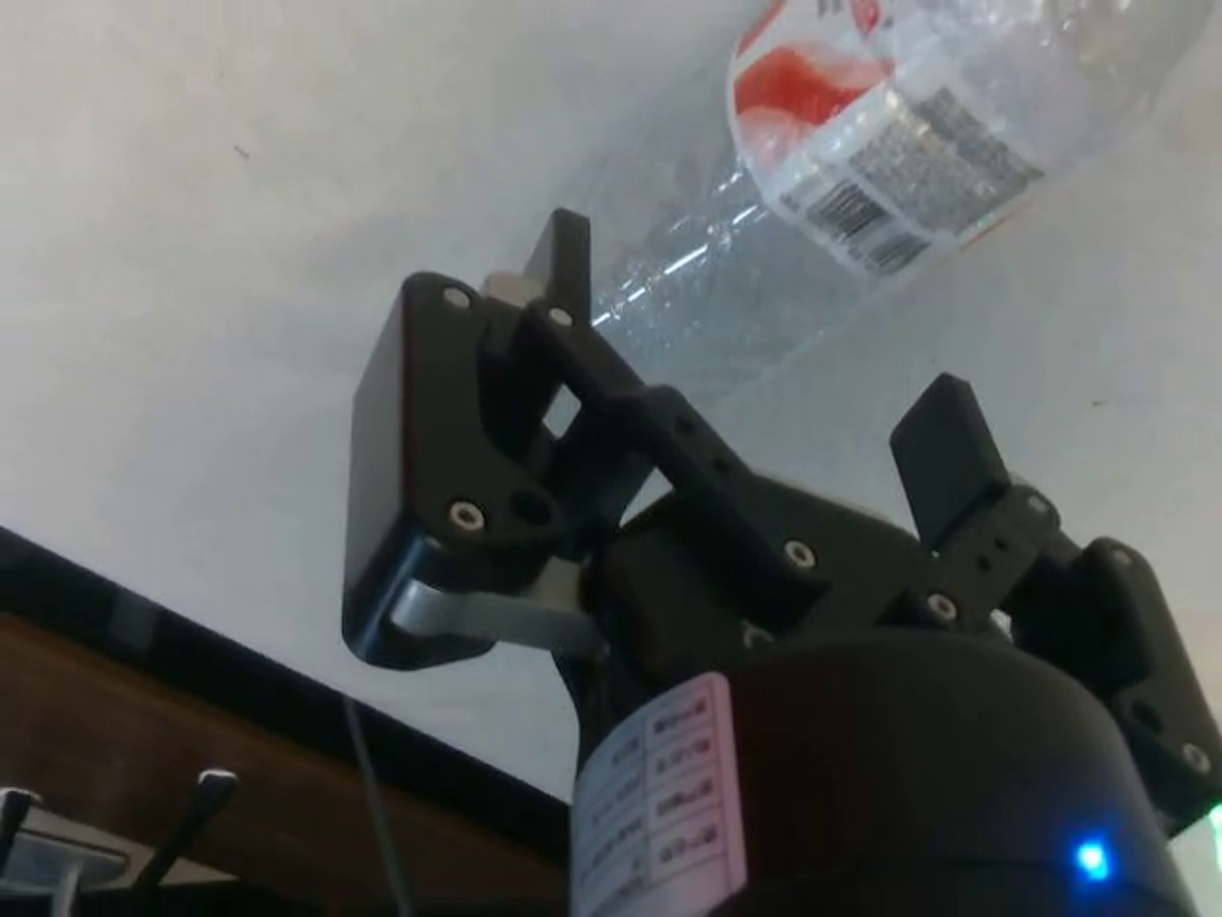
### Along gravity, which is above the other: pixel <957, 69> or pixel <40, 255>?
pixel <957, 69>

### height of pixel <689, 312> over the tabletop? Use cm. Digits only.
6.0

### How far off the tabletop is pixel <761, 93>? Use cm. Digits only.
4.4

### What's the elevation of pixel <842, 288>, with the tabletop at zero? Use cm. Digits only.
6.1

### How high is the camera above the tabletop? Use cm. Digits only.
24.6

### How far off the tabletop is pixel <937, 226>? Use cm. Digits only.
6.2

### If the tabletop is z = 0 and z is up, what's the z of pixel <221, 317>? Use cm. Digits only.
0.0

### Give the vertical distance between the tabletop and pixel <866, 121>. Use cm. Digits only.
5.8

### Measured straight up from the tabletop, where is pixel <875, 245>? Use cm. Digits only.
6.2

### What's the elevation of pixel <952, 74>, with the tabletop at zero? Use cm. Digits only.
5.8

